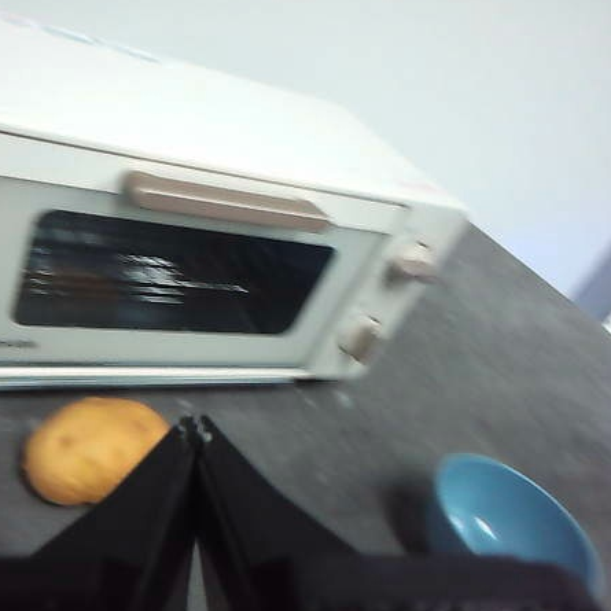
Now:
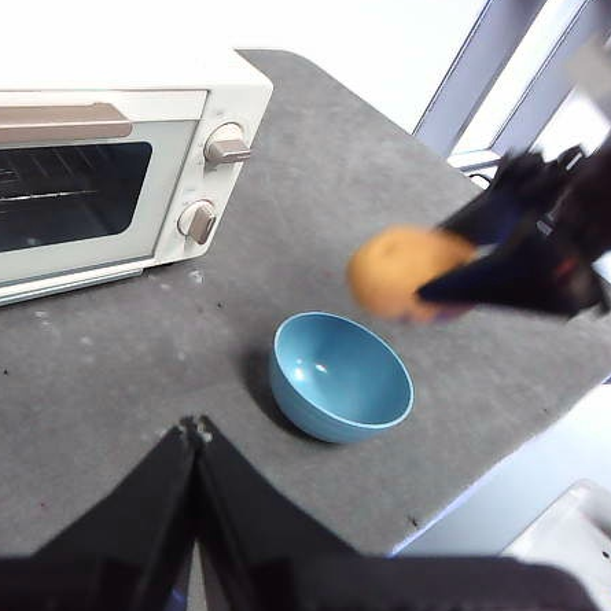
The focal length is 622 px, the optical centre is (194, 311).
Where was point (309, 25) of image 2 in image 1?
[467, 183]
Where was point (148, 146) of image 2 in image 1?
[331, 251]
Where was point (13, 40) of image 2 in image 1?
[227, 133]
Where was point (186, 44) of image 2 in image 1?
[382, 163]
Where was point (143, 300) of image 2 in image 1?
[287, 411]
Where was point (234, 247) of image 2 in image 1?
[383, 378]
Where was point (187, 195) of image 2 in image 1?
[356, 309]
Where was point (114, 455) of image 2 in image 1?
hidden
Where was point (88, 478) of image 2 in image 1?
hidden
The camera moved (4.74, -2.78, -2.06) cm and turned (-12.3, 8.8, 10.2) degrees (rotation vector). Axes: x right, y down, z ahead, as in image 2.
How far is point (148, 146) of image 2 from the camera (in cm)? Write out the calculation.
Match in image 1: (331, 251)
Lens distortion: small
Without the rotation = (331, 251) rotated by (12.3, -8.8, -10.2) degrees = (213, 98)
Disparity in x = 213 - 148 = 65 px
Pixels from centre = 213 - 194 = 19 px
Depth = (focal length · move right - pixels from centre · move ahead) / disparity = (622 · 4.74 - 19 · (-2.06)) / 65 = (2948.28 - (-39.14)) / 65 = 2987.42 / 65 = 46.0 cm
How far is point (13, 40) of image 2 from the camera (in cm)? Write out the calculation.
Match in image 1: (227, 133)
Lens distortion: small
Without the rotation = (227, 133) rotated by (12.3, -8.8, -10.2) degrees = (82, -20)
Disparity in x = 82 - 13 = 69 px
Pixels from centre = 82 - 194 = -112 px
Depth = (focal length · move right - pixels from centre · move ahead) / disparity = (622 · 4.74 - (-112) · (-2.06)) / 69 = (2948.28 - 230.72) / 69 = 2717.56 / 69 = 39.4 cm
